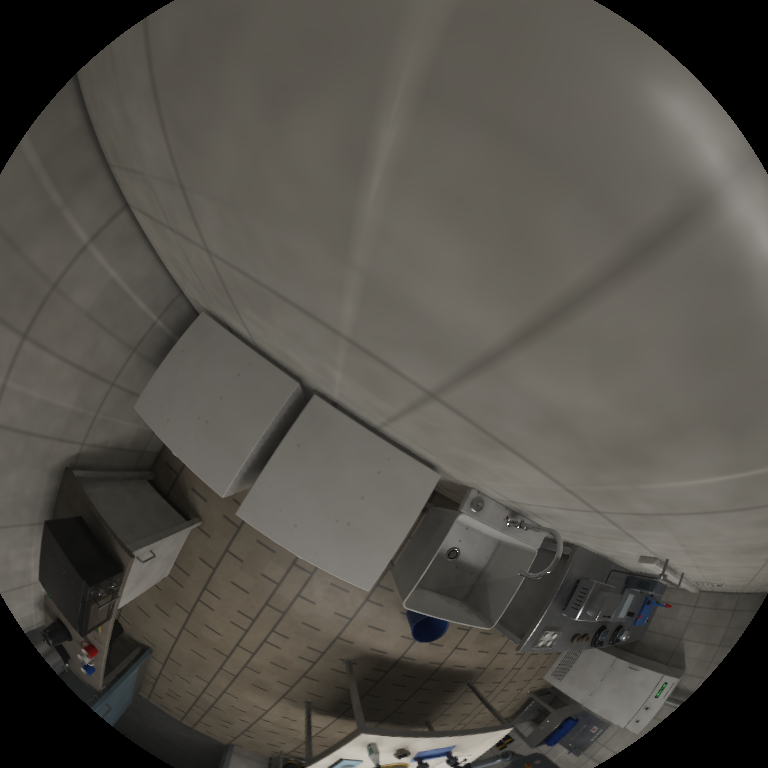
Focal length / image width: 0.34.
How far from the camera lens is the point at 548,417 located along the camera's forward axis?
32.3cm

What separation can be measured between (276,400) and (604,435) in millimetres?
985

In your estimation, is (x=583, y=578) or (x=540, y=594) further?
(x=540, y=594)

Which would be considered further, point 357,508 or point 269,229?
point 357,508

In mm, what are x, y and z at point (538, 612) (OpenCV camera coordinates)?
(911, 1348, 942)

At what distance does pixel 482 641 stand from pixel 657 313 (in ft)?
9.423

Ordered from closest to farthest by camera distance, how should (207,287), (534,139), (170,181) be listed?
(534,139) → (170,181) → (207,287)

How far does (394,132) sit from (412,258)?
0.410 feet

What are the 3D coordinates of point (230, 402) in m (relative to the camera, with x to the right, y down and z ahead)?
(-0.596, 0.072, 0.904)

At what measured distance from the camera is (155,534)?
33.78 inches

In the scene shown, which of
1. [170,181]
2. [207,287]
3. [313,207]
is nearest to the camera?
[313,207]

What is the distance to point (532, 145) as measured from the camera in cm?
9.4

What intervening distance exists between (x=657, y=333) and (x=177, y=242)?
38.40 inches

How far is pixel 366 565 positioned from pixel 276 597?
1211mm

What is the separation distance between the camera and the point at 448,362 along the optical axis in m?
0.359

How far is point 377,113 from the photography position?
4.66 inches

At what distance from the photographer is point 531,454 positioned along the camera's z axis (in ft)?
1.474

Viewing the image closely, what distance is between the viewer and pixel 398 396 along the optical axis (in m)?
0.580

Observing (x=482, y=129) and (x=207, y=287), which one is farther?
(x=207, y=287)

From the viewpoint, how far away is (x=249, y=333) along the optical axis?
88.3cm

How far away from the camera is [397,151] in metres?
0.144

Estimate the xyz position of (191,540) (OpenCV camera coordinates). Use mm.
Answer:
(-1407, 1143, 1321)

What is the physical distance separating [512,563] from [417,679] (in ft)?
5.753
